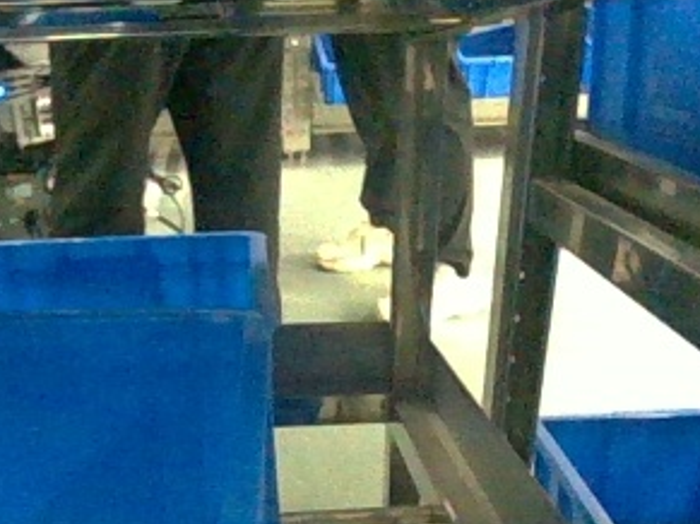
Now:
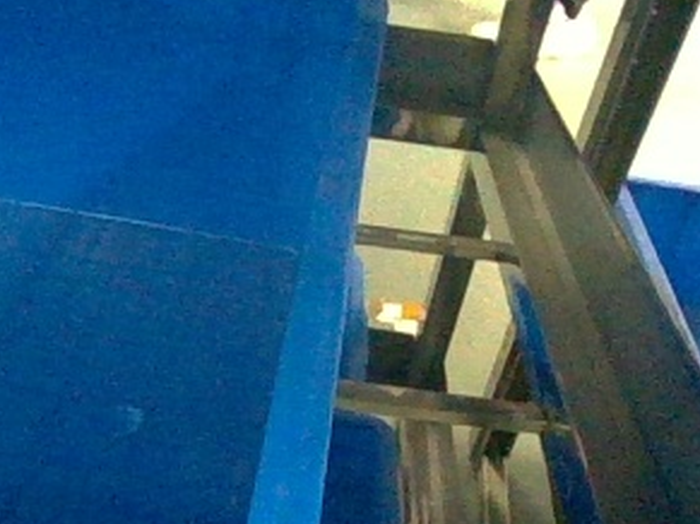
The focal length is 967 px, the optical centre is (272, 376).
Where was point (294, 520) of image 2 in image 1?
out of view
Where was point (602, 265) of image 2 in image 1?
[526, 513]
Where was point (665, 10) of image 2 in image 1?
[529, 274]
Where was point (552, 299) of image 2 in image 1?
out of view
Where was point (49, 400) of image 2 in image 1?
out of view
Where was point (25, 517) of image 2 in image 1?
out of view
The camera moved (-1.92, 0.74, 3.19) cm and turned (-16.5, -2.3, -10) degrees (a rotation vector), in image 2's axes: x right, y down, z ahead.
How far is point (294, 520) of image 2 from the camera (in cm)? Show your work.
Match in image 1: out of view, so can't triangulate
Depth ≈ 21.4 cm
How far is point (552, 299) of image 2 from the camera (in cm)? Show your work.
Match in image 1: out of view, so can't triangulate
Depth ≈ 68.9 cm
